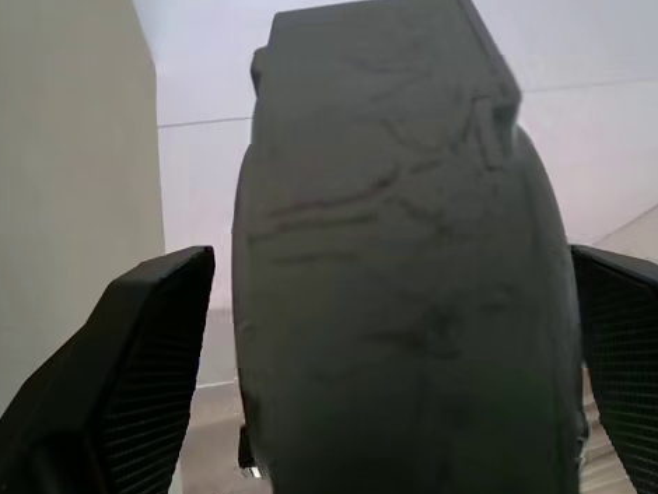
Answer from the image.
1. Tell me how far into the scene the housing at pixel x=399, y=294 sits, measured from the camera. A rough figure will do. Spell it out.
three inches
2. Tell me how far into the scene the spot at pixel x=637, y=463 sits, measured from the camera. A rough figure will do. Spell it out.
three inches
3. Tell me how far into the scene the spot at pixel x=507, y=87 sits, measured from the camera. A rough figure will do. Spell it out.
three inches
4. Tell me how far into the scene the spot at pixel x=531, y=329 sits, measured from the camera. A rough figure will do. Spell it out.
three inches
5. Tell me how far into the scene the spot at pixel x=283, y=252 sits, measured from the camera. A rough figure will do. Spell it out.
three inches
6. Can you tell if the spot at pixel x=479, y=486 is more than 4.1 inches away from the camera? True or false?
false
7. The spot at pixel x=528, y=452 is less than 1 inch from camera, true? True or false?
false
